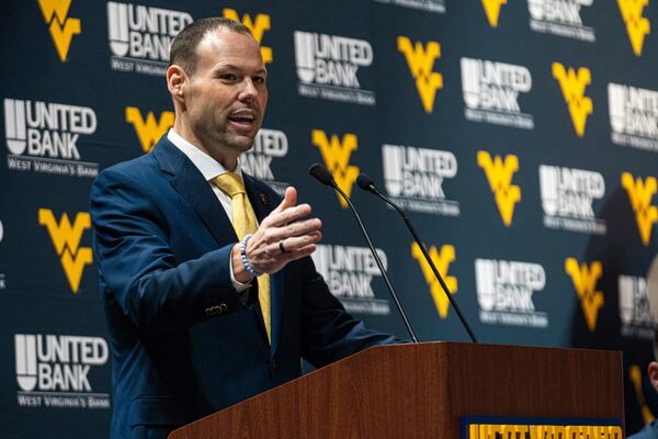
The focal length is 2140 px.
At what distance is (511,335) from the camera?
1062 cm

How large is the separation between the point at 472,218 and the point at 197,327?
5.14 meters

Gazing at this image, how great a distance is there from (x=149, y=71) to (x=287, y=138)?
3.24 ft

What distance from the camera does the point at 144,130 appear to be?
28.4 feet

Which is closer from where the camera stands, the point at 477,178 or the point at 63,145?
the point at 63,145

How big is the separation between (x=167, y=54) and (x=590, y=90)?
3641mm

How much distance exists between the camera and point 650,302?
11590 millimetres

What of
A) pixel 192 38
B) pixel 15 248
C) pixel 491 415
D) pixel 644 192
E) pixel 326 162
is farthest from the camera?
pixel 644 192

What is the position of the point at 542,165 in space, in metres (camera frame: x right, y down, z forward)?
(1.12, -0.28, 11.24)

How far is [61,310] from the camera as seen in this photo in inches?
319

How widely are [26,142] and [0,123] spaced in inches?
5.0

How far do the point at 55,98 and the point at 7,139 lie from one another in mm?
358

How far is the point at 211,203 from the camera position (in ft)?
19.1

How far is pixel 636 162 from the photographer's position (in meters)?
12.0

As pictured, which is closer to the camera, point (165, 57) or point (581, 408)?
point (581, 408)

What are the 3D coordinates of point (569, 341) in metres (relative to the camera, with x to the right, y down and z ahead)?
(1.25, 0.63, 11.08)

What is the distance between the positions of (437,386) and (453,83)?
6518 mm

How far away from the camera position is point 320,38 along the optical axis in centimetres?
984

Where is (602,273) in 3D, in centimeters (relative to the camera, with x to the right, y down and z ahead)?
(146, 29, 1143)

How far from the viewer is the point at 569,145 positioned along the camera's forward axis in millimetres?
11474

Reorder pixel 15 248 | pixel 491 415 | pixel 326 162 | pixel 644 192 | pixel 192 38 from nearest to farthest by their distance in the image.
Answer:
1. pixel 491 415
2. pixel 192 38
3. pixel 15 248
4. pixel 326 162
5. pixel 644 192

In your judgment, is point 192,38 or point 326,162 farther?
point 326,162

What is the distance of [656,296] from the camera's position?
11515 millimetres
